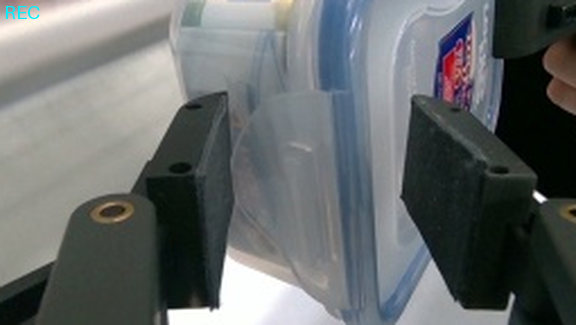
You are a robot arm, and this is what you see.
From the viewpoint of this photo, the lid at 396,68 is 0.113 m away.
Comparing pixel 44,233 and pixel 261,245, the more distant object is pixel 44,233.
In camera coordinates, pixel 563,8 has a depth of 0.164 m.
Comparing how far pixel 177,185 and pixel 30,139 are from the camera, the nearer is pixel 177,185.
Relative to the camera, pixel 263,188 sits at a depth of 0.127 m.
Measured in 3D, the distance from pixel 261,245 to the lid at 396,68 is 0.061 m.
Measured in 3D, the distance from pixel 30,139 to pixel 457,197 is 0.344 m.
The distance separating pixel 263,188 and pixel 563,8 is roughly 0.122 m.
